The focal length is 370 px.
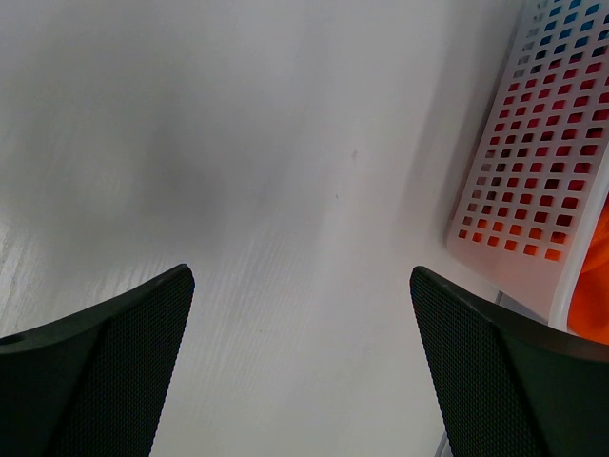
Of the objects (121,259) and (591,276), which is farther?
(591,276)

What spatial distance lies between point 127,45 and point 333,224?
14.2 cm

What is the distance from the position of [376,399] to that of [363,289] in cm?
10.2

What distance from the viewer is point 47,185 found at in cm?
14.7

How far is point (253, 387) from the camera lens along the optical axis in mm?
226

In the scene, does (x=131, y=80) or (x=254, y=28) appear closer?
(x=131, y=80)

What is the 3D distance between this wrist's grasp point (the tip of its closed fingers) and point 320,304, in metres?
0.097

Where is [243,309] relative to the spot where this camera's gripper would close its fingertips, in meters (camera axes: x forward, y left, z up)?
(0.061, 0.033, -0.028)

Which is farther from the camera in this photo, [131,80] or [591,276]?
[591,276]

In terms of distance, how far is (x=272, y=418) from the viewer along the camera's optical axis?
0.240 m

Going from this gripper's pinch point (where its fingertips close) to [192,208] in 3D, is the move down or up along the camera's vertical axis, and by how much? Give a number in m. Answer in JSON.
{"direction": "up", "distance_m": 0.027}

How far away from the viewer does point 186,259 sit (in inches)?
7.31

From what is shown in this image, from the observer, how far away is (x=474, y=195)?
27.5 cm

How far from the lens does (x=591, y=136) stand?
21.1 cm

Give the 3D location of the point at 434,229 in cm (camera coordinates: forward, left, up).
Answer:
(29.0, -10.0, -0.1)

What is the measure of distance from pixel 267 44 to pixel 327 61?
0.037m

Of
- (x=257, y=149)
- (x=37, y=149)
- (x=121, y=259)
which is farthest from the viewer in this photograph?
(x=257, y=149)

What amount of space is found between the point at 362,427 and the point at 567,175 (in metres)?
0.232

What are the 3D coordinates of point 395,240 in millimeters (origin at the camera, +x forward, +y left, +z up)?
(268, -64, -9)

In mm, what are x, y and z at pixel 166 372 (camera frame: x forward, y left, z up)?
(123, 46, -48)

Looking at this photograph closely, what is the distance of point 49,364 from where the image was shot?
6.7cm

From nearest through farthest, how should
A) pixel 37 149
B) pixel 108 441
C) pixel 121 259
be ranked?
pixel 108 441, pixel 37 149, pixel 121 259

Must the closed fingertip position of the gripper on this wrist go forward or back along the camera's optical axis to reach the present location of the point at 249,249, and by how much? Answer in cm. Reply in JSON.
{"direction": "forward", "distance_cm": 5.5}

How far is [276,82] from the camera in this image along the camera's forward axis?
0.192 m

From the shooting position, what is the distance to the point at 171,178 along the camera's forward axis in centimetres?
17.4

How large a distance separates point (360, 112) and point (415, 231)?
102 millimetres
